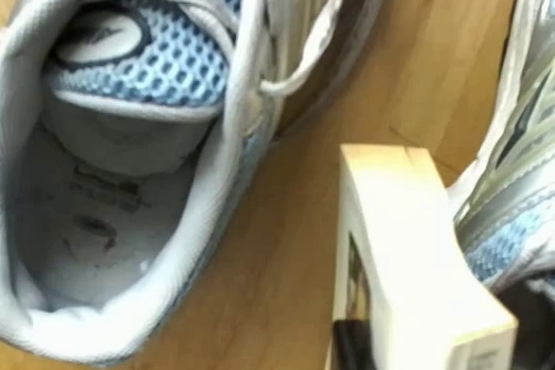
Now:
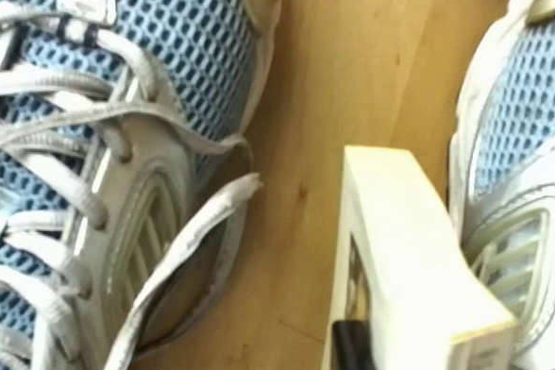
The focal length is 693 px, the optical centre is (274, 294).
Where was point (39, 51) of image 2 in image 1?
out of view
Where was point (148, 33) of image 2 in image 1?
out of view
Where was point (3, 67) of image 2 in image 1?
out of view
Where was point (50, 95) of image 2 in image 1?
out of view
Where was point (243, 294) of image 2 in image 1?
[357, 97]
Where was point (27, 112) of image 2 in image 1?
out of view
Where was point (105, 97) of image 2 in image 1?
out of view
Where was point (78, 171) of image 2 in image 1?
out of view
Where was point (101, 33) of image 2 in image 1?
out of view
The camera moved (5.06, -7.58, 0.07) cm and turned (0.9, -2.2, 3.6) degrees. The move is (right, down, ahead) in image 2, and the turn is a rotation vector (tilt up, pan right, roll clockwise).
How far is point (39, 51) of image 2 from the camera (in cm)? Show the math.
Same point in image 1: out of view, so can't triangulate
Depth ~ 17.8 cm
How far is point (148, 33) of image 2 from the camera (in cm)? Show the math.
Same point in image 1: out of view, so can't triangulate
Depth ~ 18.1 cm
